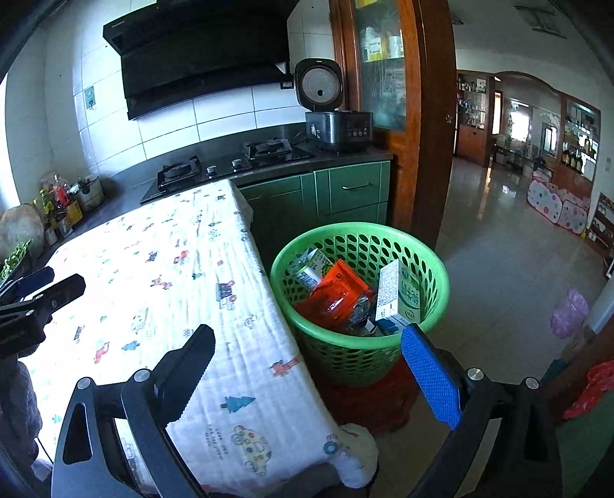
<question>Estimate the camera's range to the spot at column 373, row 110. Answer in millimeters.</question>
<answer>1065 mm</answer>
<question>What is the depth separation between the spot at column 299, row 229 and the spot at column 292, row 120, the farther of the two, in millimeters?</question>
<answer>190 mm</answer>
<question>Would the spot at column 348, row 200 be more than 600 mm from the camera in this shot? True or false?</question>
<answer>True</answer>
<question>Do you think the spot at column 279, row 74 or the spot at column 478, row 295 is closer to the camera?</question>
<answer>The spot at column 279, row 74</answer>
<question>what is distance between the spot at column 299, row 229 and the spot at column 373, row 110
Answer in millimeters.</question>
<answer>797 mm</answer>
